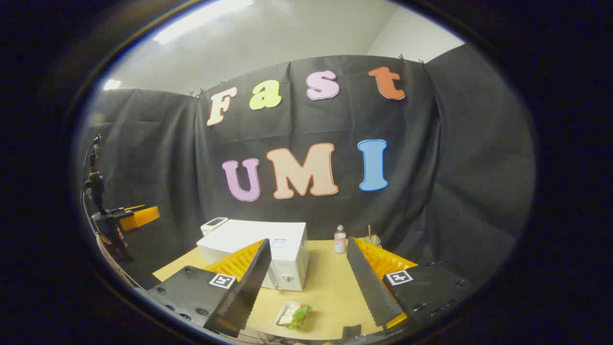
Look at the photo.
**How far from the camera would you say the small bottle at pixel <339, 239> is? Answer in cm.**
72.0 cm.

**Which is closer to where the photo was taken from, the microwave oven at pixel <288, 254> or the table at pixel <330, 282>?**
The microwave oven.

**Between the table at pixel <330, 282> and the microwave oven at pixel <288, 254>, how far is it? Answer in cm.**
29.3 cm.

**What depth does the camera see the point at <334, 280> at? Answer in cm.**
52.1 cm.

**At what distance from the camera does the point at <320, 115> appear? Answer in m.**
0.758 m.

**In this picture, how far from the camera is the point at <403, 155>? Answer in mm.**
712 mm.

